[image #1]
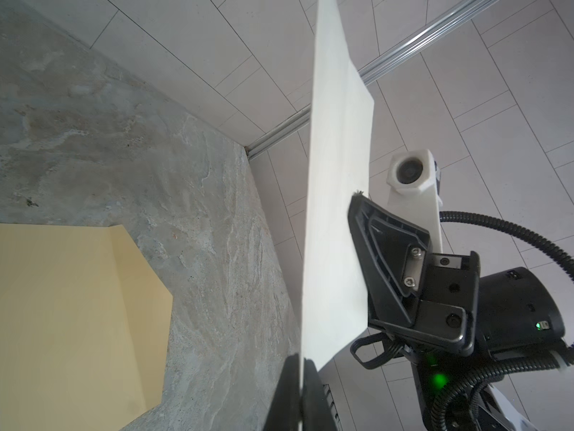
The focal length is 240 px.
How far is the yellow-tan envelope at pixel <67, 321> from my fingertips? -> 287 mm
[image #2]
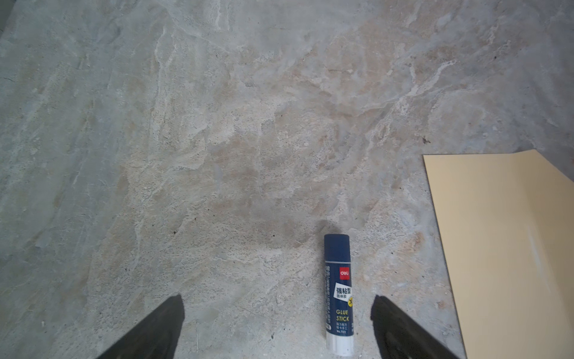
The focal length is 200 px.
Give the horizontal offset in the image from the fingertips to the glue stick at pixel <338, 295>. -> Right by 58 mm
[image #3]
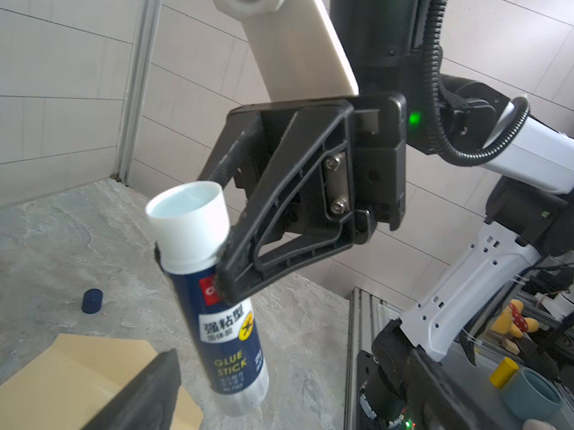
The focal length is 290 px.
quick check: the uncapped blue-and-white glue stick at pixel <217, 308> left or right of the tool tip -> Left
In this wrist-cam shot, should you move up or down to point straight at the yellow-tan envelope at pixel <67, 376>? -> Down
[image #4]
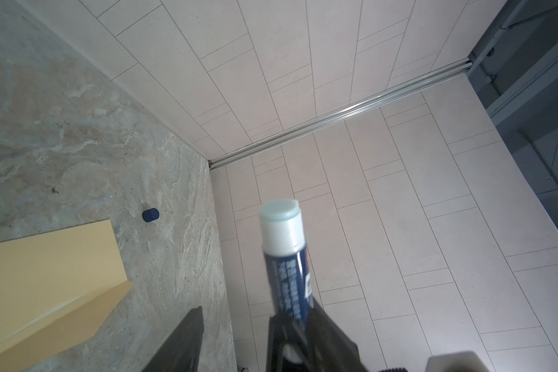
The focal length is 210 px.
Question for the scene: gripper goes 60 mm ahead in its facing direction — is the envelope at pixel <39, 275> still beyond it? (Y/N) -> Y
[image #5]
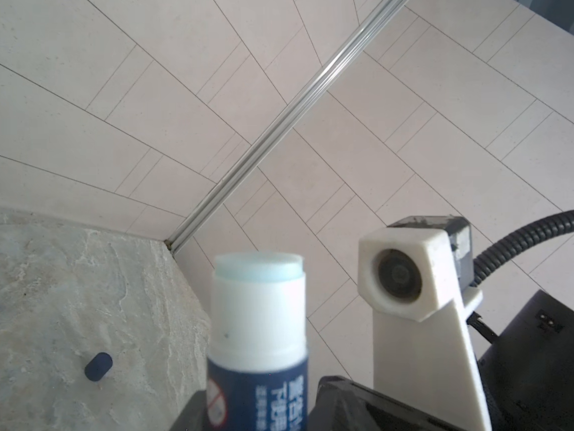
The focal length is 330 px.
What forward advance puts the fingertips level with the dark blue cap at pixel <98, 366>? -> 256 mm
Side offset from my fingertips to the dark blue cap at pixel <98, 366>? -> Left by 227 mm
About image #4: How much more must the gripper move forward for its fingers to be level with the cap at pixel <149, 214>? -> 336 mm
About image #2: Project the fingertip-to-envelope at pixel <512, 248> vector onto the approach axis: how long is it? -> 103 mm
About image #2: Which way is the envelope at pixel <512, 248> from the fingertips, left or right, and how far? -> Right by 257 mm
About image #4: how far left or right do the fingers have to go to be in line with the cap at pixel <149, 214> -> Left by 223 mm
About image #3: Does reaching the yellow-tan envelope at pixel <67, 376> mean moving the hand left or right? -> Left
